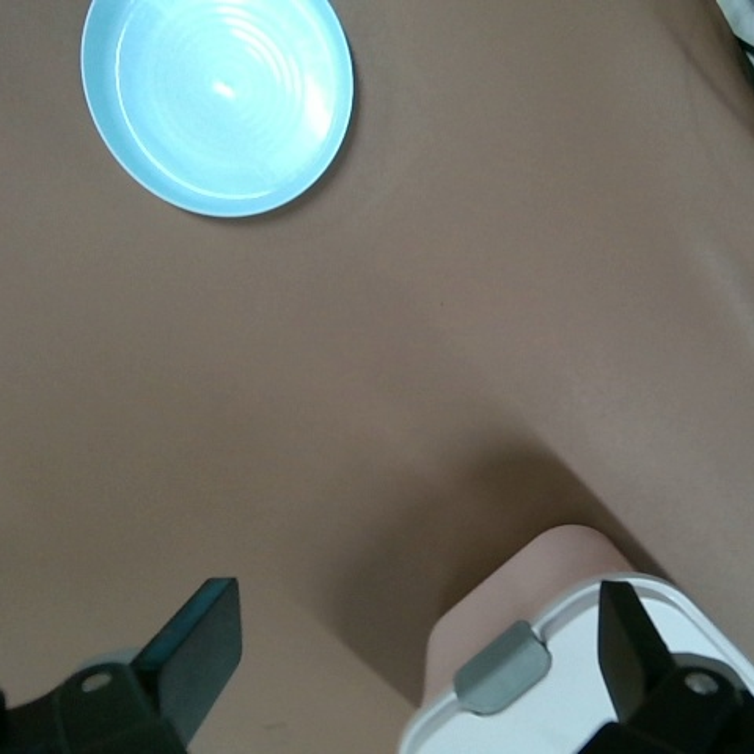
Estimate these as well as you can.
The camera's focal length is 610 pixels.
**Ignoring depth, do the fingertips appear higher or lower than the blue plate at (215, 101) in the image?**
lower

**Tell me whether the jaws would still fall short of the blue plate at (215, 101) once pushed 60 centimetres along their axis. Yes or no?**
no

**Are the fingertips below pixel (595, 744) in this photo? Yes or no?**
no

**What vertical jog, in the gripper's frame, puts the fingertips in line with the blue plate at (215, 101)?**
up by 24.2 centimetres

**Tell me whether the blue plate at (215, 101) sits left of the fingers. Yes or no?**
yes

